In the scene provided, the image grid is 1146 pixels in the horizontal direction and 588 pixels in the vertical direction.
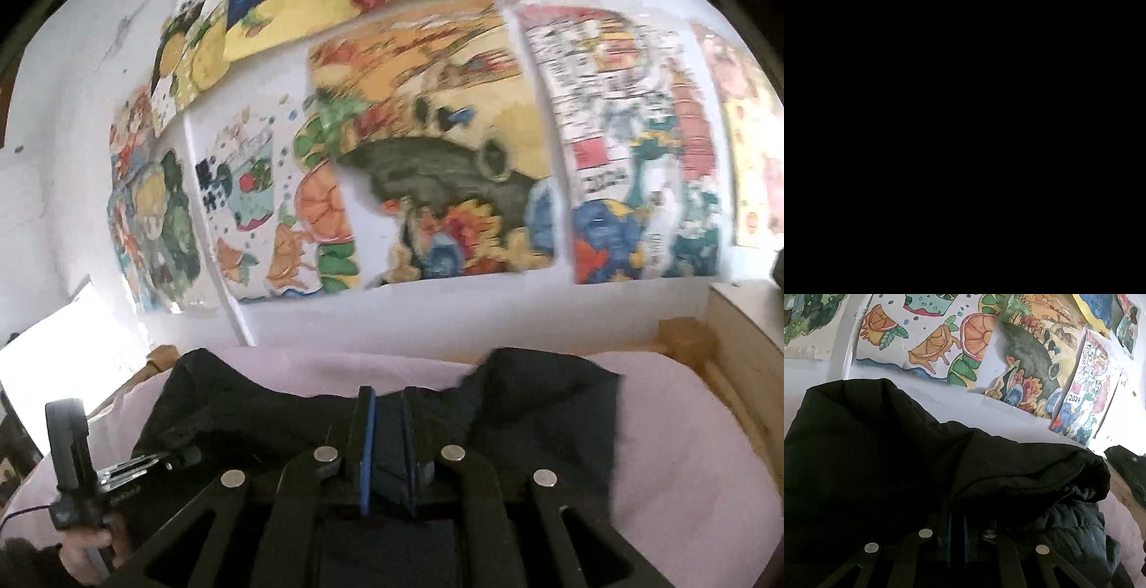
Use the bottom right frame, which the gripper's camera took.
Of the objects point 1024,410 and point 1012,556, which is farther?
point 1024,410

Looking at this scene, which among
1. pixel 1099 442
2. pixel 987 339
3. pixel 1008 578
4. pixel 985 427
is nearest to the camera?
pixel 1008 578

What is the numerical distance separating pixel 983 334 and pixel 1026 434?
1.000 ft

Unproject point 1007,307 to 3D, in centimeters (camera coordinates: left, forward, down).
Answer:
(-10.3, 30.6, -31.1)

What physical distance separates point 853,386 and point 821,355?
215 mm

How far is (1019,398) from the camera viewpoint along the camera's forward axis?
1.444ft

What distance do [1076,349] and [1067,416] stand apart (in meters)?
0.229

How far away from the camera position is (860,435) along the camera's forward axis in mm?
159

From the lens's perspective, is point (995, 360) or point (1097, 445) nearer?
point (995, 360)

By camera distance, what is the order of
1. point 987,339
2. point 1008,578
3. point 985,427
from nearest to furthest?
point 1008,578, point 987,339, point 985,427

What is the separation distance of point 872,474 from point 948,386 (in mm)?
278

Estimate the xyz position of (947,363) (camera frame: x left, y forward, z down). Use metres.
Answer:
(0.035, 0.341, -0.165)

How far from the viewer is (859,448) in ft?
0.503

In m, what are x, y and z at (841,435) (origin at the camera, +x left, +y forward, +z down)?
(0.128, 0.147, -0.008)

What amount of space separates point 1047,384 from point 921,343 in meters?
0.349

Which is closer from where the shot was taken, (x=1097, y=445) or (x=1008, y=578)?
(x=1008, y=578)

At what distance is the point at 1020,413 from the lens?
0.461 meters

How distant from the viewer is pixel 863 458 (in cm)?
15.1

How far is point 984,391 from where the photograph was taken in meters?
0.406

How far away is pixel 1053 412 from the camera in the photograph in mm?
490

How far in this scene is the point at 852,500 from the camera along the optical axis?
12.8cm

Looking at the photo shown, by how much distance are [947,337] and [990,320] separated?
110mm

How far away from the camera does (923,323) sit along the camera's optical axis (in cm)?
28.1
